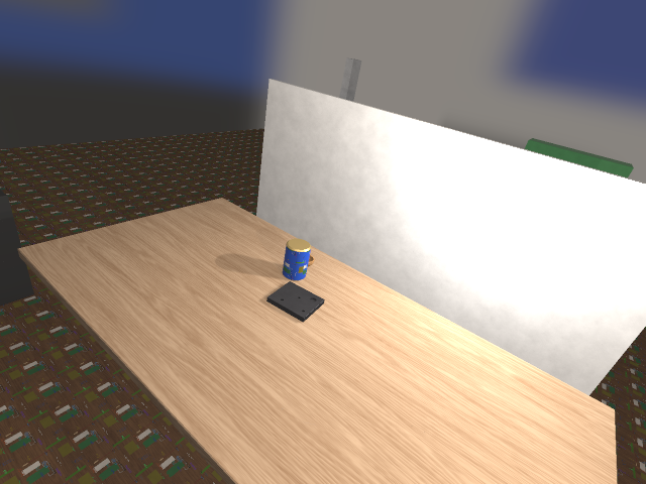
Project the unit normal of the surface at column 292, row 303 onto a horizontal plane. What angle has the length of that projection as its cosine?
about 90°
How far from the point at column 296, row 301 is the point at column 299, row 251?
about 0.146 meters
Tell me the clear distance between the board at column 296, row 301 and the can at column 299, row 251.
about 0.022 meters
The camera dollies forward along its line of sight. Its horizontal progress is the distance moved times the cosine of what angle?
about 28°
